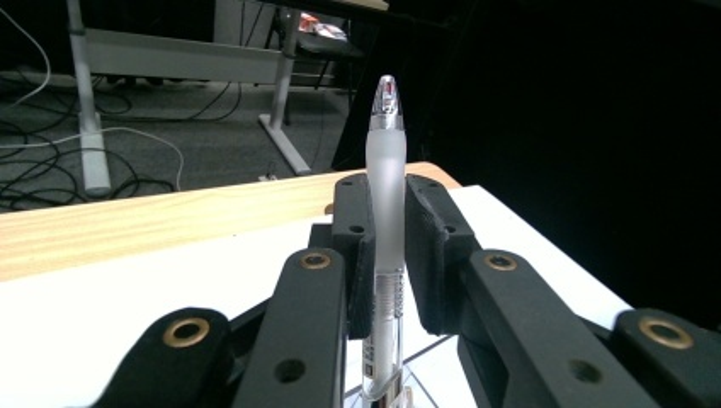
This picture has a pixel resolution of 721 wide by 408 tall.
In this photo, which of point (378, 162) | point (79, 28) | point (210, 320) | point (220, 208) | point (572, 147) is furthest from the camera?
point (79, 28)

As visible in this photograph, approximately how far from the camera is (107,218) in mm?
347

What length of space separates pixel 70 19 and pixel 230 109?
780 mm

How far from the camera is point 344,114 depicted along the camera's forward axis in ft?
7.275

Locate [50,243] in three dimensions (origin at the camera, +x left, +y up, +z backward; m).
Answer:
(0.262, -0.033, -0.309)

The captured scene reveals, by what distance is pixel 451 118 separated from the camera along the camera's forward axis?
1173 mm

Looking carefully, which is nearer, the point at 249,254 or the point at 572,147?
the point at 249,254

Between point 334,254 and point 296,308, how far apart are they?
0.017 metres

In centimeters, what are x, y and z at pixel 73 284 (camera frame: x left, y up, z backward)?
(20.9, -5.9, -26.7)

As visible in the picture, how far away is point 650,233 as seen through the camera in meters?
0.724

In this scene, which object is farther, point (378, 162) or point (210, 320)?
point (378, 162)

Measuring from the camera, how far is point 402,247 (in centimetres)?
10.7

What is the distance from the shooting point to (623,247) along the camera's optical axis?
0.762 m

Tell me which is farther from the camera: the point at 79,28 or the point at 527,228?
the point at 79,28

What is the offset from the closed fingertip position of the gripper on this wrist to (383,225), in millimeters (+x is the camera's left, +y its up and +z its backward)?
(3, -4, 7)

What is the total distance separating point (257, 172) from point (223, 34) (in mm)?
872

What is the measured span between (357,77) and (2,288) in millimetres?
2286

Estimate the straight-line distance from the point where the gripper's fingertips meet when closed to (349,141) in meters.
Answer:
1.375

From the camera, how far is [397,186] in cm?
10.6

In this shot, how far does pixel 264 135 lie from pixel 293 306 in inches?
71.79

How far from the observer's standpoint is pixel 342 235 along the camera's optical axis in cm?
8.0

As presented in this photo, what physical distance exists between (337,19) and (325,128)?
2.501 ft

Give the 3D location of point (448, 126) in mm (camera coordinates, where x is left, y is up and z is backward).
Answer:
(-281, 250, -1189)

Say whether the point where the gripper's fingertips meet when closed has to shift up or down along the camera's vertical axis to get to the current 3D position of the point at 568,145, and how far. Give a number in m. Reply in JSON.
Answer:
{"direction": "up", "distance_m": 0.139}

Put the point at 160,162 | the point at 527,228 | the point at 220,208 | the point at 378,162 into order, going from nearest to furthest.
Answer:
the point at 378,162 → the point at 220,208 → the point at 527,228 → the point at 160,162

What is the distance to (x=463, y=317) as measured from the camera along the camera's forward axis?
0.267ft

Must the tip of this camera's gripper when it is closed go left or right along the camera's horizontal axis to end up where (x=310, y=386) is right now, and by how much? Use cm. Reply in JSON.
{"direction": "left", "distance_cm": 1.6}
